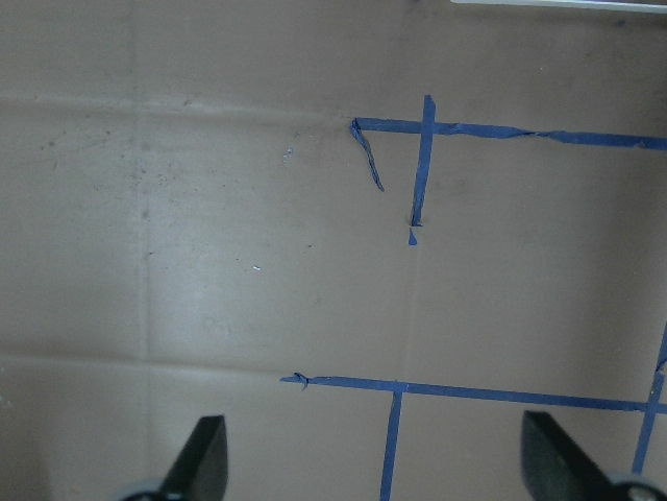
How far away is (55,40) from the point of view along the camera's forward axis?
1.351ft

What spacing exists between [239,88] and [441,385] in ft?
1.078

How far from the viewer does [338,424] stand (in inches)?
18.85

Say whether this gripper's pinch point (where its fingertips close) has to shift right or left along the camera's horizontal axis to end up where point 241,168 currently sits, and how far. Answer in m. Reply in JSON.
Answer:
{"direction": "left", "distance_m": 0.095}

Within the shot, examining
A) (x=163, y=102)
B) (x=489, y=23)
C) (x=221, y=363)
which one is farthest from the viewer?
(x=221, y=363)

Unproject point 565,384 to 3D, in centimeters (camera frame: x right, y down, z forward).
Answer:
(21.8, 12.7, 45.9)

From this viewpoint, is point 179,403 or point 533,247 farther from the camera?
point 179,403

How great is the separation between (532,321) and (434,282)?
0.098 meters

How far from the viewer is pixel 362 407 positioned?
0.474 meters

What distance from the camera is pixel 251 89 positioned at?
414mm

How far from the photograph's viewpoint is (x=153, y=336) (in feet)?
1.534

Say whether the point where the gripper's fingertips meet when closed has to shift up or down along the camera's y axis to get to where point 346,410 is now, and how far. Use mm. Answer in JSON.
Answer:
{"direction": "down", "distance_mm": 99}

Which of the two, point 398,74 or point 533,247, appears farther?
point 533,247

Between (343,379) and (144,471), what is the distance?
0.233 m

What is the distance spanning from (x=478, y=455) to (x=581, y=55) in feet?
1.234

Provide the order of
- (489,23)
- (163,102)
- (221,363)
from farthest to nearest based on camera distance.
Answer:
(221,363)
(163,102)
(489,23)

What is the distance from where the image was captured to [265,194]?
433 millimetres

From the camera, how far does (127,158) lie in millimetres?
431

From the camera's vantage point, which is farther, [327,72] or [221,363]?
[221,363]

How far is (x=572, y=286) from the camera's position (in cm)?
43.8

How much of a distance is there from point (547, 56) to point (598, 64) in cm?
4.2

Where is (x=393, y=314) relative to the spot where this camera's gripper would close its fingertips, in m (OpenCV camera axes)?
(0.042, 0.002, 0.292)

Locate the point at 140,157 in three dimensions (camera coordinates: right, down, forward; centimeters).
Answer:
(-17.4, -8.3, 43.0)

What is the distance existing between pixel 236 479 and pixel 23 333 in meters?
0.257

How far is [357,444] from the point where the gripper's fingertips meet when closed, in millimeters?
350

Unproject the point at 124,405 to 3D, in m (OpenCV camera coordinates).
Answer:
(-0.212, 0.155, 0.485)

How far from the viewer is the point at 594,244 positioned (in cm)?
42.9
